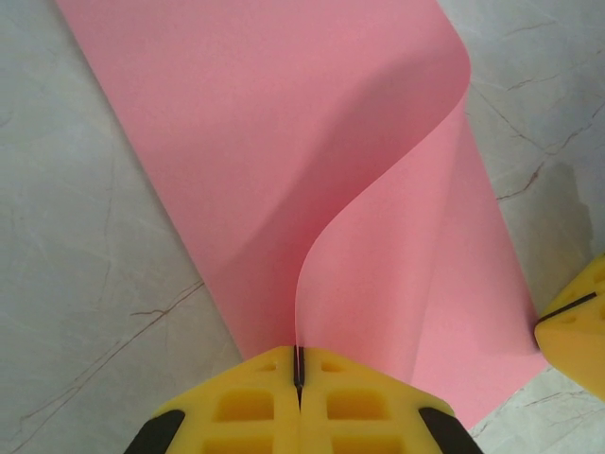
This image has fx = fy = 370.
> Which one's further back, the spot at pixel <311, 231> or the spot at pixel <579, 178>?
the spot at pixel <579, 178>
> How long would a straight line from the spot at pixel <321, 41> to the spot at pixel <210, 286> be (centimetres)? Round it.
about 7 cm
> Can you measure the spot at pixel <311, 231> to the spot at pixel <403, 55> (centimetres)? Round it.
about 6 cm
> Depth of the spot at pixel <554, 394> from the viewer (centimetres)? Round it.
about 13 cm
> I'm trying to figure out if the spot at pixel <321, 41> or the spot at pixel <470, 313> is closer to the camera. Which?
the spot at pixel <321, 41>
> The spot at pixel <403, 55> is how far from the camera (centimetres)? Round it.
about 11 cm
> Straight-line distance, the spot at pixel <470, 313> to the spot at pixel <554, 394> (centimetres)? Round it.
about 5 cm
